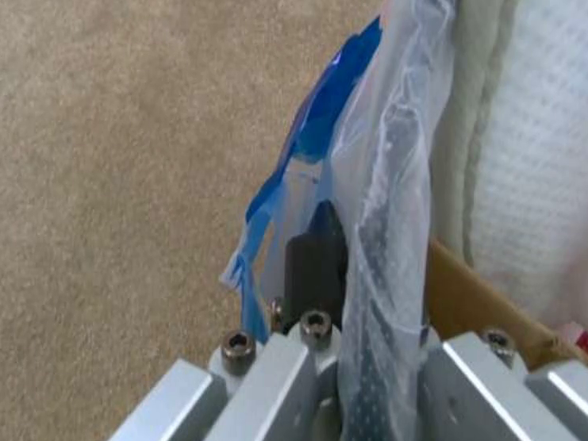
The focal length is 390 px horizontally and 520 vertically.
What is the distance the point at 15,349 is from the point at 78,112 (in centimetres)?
20.7

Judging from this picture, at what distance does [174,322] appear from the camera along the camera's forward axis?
391 millimetres

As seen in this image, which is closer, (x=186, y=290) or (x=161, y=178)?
(x=186, y=290)

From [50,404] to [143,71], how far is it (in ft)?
0.984

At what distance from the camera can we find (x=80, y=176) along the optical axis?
42.8 centimetres

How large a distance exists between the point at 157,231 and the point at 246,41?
0.236 meters

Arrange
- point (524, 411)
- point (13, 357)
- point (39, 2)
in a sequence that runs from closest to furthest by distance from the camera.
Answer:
point (524, 411), point (13, 357), point (39, 2)

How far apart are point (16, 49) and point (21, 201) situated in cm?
15.9

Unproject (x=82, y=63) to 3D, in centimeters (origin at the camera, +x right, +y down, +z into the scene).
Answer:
(-25.6, -14.3, 47.9)

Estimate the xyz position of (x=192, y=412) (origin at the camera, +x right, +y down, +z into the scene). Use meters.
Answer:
(-0.020, 0.028, 0.076)

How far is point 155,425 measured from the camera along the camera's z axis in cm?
7.1

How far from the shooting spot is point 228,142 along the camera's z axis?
0.474m

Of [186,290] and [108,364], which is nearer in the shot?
[108,364]

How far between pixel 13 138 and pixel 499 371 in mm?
504

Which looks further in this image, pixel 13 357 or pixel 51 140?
pixel 51 140

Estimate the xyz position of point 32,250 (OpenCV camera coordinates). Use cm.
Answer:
(-26.3, 2.3, 39.2)

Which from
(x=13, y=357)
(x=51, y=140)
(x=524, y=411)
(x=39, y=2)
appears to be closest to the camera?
(x=524, y=411)

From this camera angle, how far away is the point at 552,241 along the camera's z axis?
149mm

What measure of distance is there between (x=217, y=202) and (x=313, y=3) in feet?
0.943

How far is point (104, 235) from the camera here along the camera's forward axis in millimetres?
410

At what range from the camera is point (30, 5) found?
1.623 feet

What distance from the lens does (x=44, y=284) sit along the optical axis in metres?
0.383

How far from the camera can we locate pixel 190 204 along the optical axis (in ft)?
1.440
